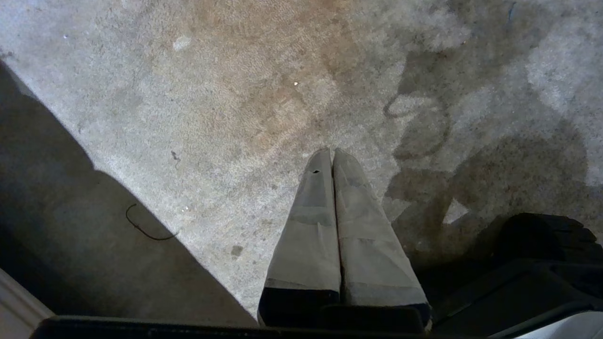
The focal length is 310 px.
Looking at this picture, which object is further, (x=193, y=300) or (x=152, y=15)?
(x=193, y=300)

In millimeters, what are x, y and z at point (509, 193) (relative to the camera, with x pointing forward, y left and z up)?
(474, -327, -39)

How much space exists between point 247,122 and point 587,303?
42.6cm

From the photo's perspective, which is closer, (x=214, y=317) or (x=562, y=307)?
(x=562, y=307)

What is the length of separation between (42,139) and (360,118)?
0.514 metres

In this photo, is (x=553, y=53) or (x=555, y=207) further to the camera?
(x=555, y=207)

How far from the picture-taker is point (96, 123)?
19.08 inches

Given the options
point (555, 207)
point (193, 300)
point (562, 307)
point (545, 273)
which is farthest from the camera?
point (193, 300)

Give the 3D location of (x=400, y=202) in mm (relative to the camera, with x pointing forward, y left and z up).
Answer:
(487, -159, -53)

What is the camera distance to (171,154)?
490mm

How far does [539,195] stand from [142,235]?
0.659 meters

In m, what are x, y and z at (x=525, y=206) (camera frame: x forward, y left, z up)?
(0.478, -0.355, -0.059)

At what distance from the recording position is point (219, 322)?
571 millimetres

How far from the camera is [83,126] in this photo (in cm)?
48.7

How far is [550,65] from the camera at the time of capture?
42.3 centimetres

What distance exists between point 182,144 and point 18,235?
367 millimetres

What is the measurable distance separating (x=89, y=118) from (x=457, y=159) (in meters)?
0.580

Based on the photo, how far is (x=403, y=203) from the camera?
488 mm

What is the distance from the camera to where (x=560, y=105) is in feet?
1.431

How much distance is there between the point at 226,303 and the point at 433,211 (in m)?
0.402

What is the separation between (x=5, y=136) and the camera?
1.639ft

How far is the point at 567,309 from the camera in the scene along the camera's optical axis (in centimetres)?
24.8

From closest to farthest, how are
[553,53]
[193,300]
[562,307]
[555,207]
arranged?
[562,307] → [553,53] → [555,207] → [193,300]
